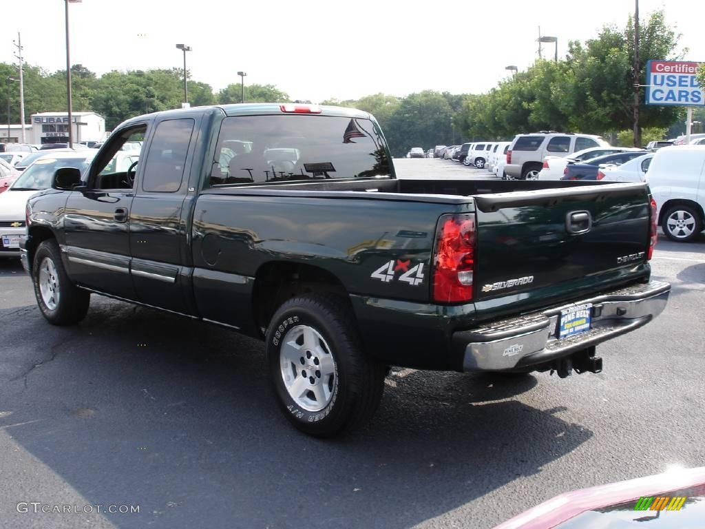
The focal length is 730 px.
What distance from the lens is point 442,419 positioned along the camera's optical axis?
4602mm

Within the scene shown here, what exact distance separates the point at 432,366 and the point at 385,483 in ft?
2.12

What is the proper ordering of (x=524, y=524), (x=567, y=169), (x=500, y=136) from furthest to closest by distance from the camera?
(x=500, y=136), (x=567, y=169), (x=524, y=524)

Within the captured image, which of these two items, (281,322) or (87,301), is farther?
(87,301)

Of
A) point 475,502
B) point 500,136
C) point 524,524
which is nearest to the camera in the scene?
point 524,524

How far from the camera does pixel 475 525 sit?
332 cm

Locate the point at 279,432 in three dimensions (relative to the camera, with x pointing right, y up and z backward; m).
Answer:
(-0.44, -1.01, -4.41)

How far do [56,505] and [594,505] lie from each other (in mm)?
2570

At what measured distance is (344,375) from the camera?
3.97 m

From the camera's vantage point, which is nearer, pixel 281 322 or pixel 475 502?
pixel 475 502

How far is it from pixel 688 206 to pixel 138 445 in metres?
11.5

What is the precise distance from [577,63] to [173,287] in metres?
33.4

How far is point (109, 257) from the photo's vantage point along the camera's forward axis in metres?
5.86

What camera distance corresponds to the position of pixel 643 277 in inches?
187

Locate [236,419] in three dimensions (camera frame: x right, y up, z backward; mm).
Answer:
(-733, -976, -4629)

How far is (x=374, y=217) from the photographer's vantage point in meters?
3.83

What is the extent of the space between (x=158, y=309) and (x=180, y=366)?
527mm

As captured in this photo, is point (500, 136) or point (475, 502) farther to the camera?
point (500, 136)

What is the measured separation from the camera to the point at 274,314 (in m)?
4.59

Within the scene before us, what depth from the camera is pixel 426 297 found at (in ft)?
11.9

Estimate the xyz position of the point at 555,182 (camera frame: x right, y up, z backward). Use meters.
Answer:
(1.51, 0.61, -5.43)

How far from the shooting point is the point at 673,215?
519 inches

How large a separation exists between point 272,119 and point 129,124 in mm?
1371
